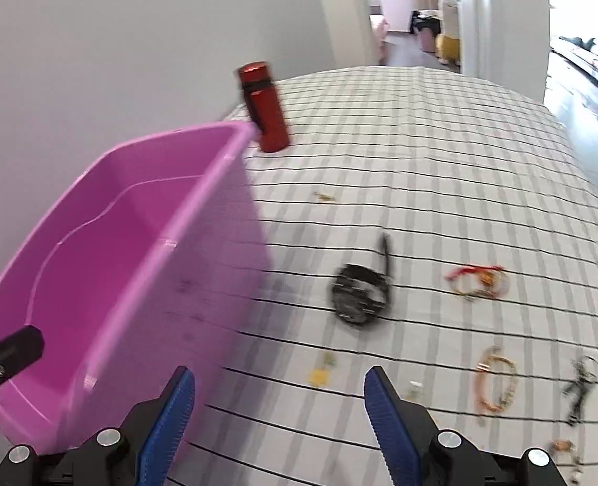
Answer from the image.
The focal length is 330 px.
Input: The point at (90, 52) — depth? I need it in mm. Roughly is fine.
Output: Roughly 412 mm
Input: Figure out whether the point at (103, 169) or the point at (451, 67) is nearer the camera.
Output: The point at (103, 169)
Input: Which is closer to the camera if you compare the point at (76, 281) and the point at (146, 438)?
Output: The point at (146, 438)
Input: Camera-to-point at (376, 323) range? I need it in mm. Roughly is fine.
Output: Roughly 342 mm
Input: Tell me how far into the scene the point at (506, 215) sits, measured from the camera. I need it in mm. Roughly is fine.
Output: Roughly 421 mm
